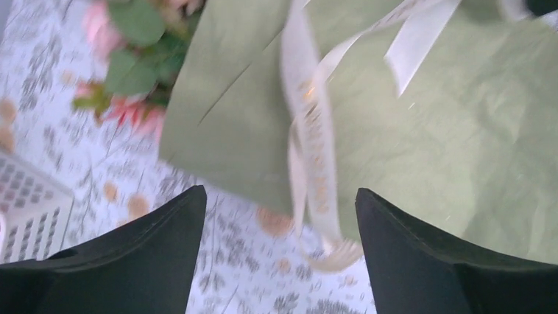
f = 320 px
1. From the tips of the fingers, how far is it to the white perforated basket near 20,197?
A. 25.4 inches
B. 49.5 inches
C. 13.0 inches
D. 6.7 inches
C
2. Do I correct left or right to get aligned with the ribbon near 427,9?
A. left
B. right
B
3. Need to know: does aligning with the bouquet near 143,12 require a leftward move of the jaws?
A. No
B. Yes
B
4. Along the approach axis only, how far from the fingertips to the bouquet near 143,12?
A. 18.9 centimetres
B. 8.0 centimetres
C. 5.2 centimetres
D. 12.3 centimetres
D
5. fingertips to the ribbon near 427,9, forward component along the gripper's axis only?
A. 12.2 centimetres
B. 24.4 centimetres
A
